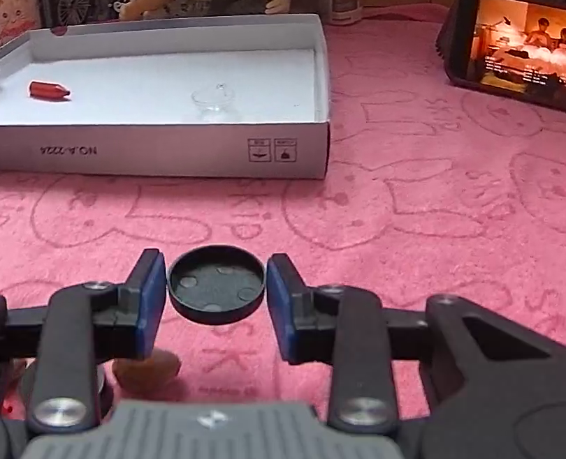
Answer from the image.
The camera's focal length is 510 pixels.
(1) From where the camera stands, is the spot at pixel column 39, row 146 or the spot at pixel column 560, row 234 closer? Answer in a sentence.
Solution: Between the spot at pixel column 39, row 146 and the spot at pixel column 560, row 234, the one that comes first in depth is the spot at pixel column 560, row 234.
(2) What distance is there between the spot at pixel column 39, row 146 and the spot at pixel column 504, row 56, in inches? Answer in a sentence.
Solution: Between the spot at pixel column 39, row 146 and the spot at pixel column 504, row 56, the distance is 13.7 inches.
(3) If you measured from the camera, would the spot at pixel column 214, row 183 or the spot at pixel column 504, row 56 be closer? Answer in a sentence.
Solution: The spot at pixel column 214, row 183 and the spot at pixel column 504, row 56 differ in depth, and the closer of them is the spot at pixel column 214, row 183.
(4) How far does the spot at pixel column 214, row 183 sit from the spot at pixel column 462, row 61, in inches? Answer in a sentence.
Solution: The spot at pixel column 462, row 61 and the spot at pixel column 214, row 183 are 9.3 inches apart.
(5) Depth reading at the spot at pixel column 495, row 100, in inches? Answer in a sentence.
Solution: The estimated depth of the spot at pixel column 495, row 100 from the camera is 14.8 inches.
(6) How far from the camera would you say the spot at pixel column 462, row 61 is, in inches? Answer in a sentence.
Solution: Looking through the camera, the spot at pixel column 462, row 61 is about 15.4 inches away.
